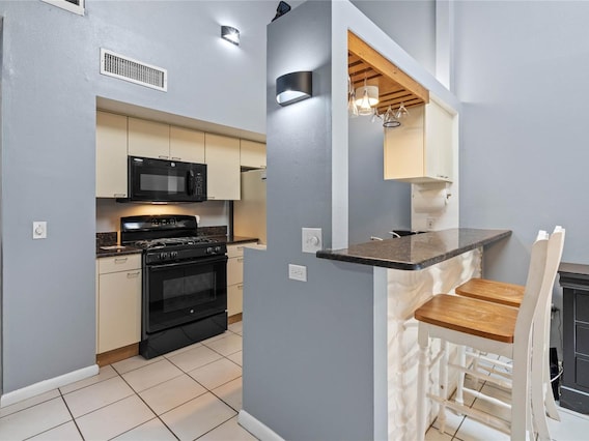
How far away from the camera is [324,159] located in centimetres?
145

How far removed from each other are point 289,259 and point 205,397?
1.33 meters

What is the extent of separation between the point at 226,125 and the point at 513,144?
108 inches

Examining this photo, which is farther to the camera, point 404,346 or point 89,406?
point 89,406

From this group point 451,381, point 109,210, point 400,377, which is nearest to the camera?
point 400,377

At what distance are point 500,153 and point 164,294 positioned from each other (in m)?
3.29

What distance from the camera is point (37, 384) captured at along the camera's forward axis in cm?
227

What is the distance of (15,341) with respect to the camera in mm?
2179

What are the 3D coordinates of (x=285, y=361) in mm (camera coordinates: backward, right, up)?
(-1657, -43, -747)

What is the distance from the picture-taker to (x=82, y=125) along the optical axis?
246cm

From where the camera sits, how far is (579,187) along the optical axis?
2.33 meters

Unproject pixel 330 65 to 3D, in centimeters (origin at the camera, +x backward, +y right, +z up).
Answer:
(-143, 17, 71)

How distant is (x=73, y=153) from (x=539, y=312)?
3144mm

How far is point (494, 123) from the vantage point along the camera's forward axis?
277cm

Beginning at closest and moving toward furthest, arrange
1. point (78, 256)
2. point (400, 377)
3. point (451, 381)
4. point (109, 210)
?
point (400, 377) → point (451, 381) → point (78, 256) → point (109, 210)

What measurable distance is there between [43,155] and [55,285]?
93cm

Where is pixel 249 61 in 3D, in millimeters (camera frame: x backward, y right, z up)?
(-3548, -500, 1789)

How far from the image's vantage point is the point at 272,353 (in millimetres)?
1729

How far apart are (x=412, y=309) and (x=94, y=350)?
243cm

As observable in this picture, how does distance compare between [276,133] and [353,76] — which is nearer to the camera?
[276,133]

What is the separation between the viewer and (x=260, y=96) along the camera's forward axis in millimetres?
3654

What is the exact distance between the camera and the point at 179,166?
3.28 metres

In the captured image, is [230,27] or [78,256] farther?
[230,27]
